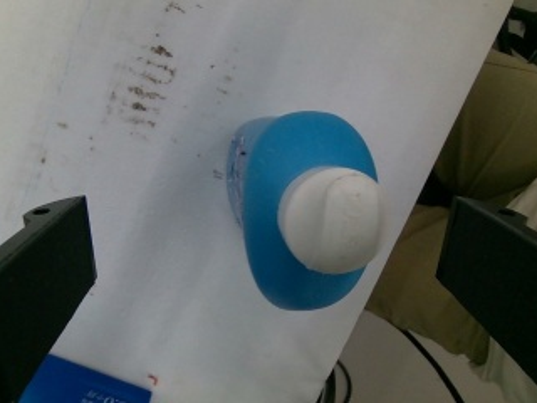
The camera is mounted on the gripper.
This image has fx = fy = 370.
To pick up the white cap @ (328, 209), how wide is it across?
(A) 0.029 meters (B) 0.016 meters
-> (A) 0.029 meters
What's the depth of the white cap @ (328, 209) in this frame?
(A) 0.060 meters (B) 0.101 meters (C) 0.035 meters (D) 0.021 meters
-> (B) 0.101 meters
